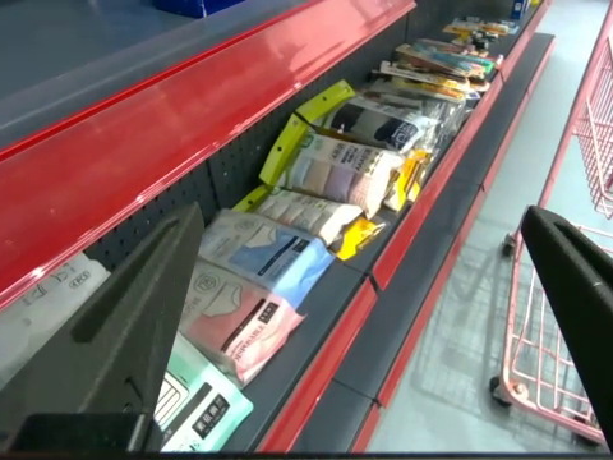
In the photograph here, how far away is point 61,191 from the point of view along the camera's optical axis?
0.151m

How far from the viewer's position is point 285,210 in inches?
27.46

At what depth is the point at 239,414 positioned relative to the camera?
18.59 inches

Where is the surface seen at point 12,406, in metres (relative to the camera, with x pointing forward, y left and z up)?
(0.071, 0.047, -0.029)

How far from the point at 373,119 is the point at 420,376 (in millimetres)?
649

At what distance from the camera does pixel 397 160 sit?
72.1 centimetres

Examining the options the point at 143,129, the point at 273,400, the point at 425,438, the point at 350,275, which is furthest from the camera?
the point at 425,438

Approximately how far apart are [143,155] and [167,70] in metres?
0.038

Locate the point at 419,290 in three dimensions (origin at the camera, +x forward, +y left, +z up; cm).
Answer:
(107.1, -29.4, -15.7)

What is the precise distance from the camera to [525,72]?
1.822 m

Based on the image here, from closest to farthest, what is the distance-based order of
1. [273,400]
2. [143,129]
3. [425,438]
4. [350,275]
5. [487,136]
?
1. [143,129]
2. [273,400]
3. [350,275]
4. [425,438]
5. [487,136]

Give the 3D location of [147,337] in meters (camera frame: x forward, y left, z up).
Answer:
(0.095, 0.035, -0.024)

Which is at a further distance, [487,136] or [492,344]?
[487,136]

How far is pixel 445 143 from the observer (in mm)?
882

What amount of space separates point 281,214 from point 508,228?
99.8 cm

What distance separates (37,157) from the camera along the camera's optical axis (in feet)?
0.481

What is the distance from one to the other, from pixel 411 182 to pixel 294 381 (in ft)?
1.338

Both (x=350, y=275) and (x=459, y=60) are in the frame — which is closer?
(x=350, y=275)

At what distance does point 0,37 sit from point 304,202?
1.693ft

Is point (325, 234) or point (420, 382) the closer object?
point (325, 234)

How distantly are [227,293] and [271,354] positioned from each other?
0.338ft

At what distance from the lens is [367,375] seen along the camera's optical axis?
0.924m

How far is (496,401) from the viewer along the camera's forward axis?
98.5 cm
